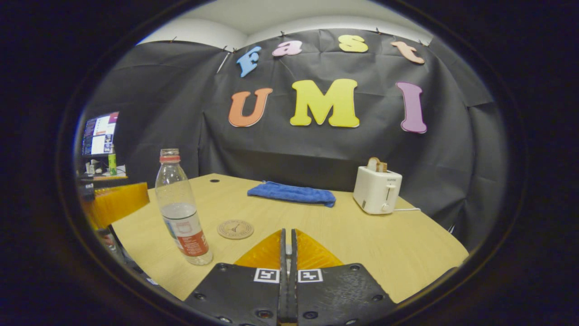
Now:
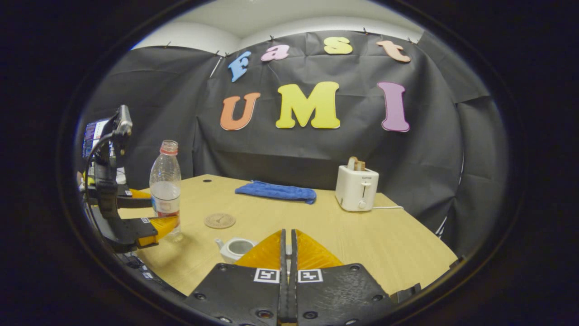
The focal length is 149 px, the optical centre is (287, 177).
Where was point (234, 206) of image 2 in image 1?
[249, 211]
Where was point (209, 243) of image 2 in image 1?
[228, 257]
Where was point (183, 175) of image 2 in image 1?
[189, 176]
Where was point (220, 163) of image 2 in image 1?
[228, 161]
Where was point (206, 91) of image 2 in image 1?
[213, 87]
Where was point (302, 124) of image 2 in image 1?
[319, 122]
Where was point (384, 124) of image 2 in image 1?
[403, 125]
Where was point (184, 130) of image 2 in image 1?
[189, 126]
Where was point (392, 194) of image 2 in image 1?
[408, 196]
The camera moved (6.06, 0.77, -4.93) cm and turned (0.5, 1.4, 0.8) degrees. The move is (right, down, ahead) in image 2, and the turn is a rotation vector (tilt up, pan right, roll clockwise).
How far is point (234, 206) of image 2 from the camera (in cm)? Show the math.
Same point in image 1: (249, 211)
Lens distortion: too large to triangulate
Depth ≈ 51.1 cm
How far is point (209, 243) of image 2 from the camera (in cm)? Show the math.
Same point in image 1: (228, 257)
Lens distortion: too large to triangulate
Depth ≈ 27.3 cm
